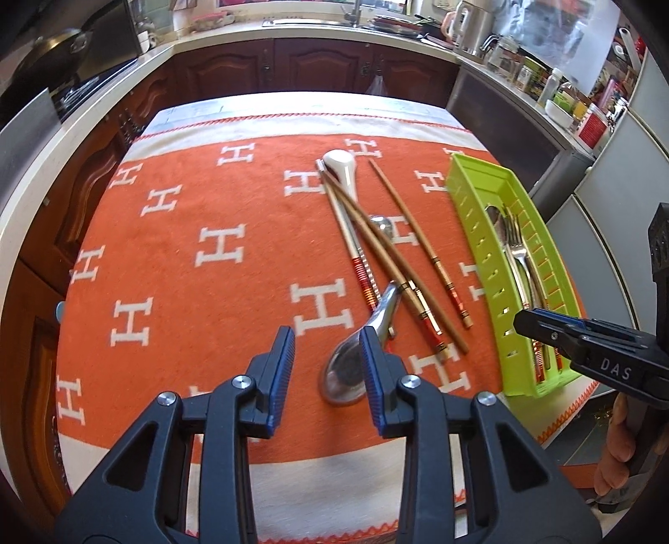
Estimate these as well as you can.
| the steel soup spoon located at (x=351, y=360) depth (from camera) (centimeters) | 17.0 |
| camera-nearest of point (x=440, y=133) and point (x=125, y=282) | point (x=125, y=282) |
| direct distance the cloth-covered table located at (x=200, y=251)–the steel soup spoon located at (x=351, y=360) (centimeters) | 16.8 |
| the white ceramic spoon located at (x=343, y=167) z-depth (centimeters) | 28.5 |
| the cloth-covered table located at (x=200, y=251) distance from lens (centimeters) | 22.5 |
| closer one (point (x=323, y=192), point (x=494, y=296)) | point (x=494, y=296) |
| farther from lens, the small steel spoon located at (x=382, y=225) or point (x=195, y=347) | small steel spoon located at (x=382, y=225) |
